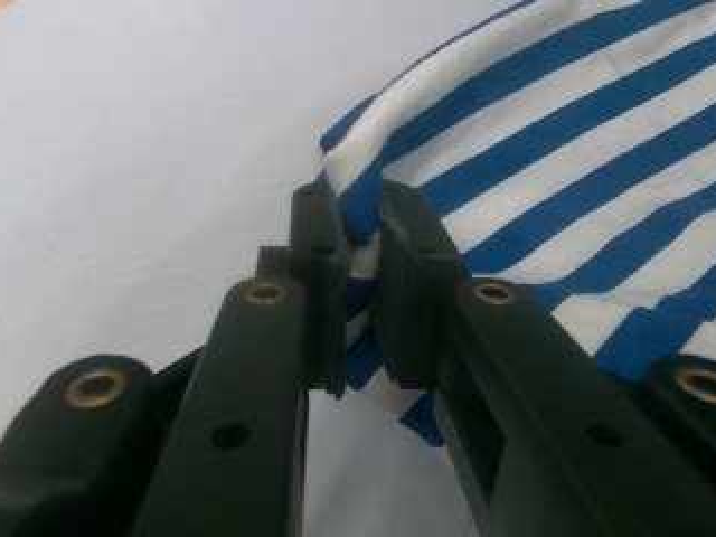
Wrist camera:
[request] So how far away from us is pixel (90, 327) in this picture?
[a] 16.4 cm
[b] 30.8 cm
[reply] a
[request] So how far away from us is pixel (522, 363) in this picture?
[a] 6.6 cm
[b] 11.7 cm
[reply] a
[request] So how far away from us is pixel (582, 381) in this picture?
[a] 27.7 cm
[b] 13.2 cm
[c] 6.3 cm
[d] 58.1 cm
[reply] c
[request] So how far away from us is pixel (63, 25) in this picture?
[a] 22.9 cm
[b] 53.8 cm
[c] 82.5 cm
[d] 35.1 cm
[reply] a
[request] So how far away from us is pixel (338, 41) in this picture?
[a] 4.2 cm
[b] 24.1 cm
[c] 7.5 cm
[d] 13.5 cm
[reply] b
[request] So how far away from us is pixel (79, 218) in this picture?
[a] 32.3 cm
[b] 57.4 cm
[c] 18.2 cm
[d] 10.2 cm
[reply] c
